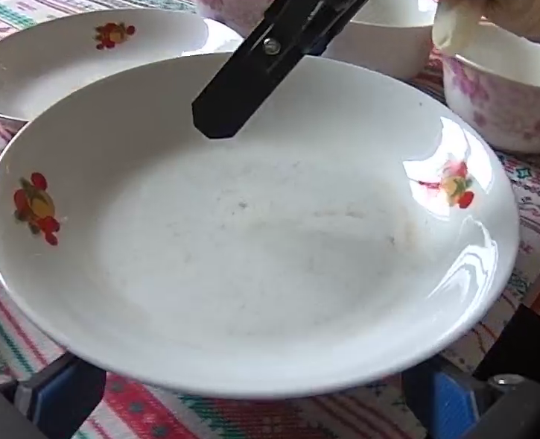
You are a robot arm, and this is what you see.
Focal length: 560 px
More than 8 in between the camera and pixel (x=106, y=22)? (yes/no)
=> Yes
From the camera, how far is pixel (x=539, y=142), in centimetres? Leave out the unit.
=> 29.4
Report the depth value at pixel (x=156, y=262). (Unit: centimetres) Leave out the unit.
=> 18.4
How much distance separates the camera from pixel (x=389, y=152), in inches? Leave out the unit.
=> 8.7
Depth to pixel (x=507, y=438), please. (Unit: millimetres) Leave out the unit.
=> 77
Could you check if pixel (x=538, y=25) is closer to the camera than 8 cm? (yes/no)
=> No
